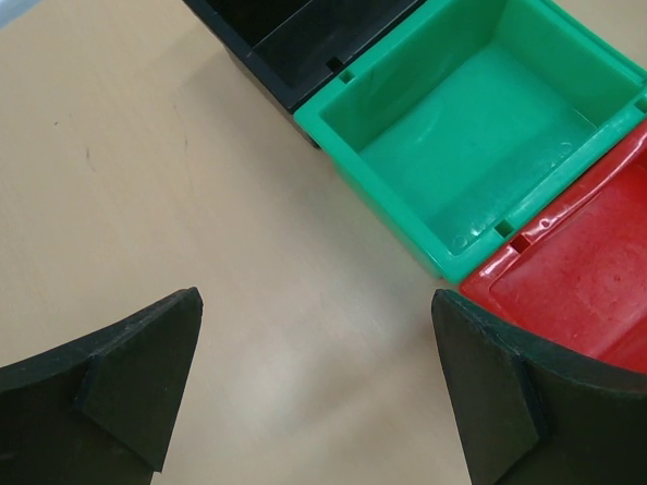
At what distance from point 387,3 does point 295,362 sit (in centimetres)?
26.4

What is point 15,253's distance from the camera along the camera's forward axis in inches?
12.59

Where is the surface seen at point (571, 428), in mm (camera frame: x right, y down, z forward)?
(39, 29, 64)

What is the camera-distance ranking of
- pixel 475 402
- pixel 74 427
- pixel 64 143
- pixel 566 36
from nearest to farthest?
1. pixel 74 427
2. pixel 475 402
3. pixel 566 36
4. pixel 64 143

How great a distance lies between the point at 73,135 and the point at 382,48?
253mm

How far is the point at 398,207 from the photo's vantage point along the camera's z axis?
205 millimetres

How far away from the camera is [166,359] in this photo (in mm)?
121

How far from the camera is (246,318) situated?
281 mm

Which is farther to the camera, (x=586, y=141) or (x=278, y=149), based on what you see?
(x=278, y=149)

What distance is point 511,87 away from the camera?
285 millimetres

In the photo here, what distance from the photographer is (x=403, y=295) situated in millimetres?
268

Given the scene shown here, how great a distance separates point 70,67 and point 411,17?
284mm

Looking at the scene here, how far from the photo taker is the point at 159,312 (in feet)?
0.392

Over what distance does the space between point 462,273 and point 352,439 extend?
130 millimetres

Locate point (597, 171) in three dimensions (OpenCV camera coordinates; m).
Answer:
(0.126, -0.033, 0.192)

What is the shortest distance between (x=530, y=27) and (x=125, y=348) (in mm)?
284

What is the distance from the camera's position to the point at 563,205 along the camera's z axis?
192 millimetres

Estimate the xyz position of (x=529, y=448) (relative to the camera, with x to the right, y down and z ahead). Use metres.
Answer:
(0.039, 0.039, 0.078)

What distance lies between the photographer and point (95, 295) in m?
0.302

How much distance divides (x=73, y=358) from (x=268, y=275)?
198 millimetres

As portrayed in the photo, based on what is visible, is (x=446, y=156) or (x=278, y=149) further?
(x=278, y=149)

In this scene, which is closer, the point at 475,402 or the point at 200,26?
the point at 475,402

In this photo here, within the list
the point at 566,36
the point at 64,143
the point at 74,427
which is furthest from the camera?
the point at 64,143
